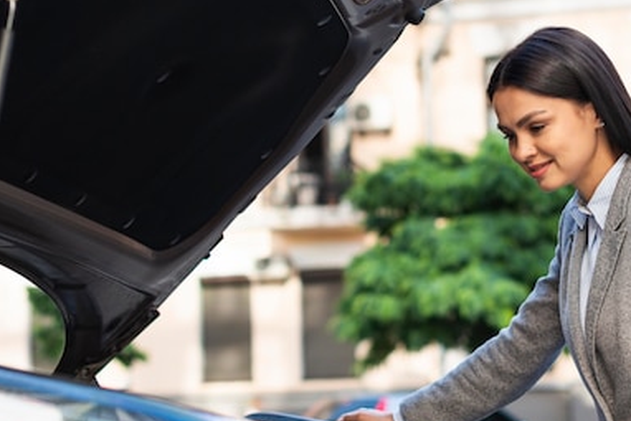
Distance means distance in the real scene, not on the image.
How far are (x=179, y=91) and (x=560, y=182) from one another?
86 centimetres

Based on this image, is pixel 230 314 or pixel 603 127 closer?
pixel 603 127

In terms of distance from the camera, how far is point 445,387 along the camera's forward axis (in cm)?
297

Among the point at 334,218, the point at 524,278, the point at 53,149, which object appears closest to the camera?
the point at 53,149

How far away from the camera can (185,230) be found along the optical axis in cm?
336

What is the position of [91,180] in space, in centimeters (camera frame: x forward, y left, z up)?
(308, 49, 6)

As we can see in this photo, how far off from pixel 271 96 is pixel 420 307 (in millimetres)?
14642

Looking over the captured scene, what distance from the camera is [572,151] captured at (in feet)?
8.14

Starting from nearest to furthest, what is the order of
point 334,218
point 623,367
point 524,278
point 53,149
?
point 623,367 < point 53,149 < point 524,278 < point 334,218

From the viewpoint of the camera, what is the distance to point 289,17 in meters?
2.79

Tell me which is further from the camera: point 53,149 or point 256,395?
point 256,395

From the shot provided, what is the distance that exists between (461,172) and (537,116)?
1563 centimetres

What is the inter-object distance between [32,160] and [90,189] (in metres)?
0.19

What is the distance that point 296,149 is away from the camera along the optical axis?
3231mm

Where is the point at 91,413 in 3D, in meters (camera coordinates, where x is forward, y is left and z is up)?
(1.76, 0.28, -0.25)

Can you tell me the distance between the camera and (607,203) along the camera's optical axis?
247 centimetres

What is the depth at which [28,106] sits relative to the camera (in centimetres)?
281

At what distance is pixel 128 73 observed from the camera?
2795 millimetres

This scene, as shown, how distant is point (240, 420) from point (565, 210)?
1.00m

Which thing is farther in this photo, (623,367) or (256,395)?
(256,395)

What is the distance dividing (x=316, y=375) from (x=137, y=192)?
2022 cm

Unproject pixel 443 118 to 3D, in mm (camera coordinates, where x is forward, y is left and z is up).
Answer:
(23056, -2102, 1519)

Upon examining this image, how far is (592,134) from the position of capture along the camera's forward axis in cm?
250
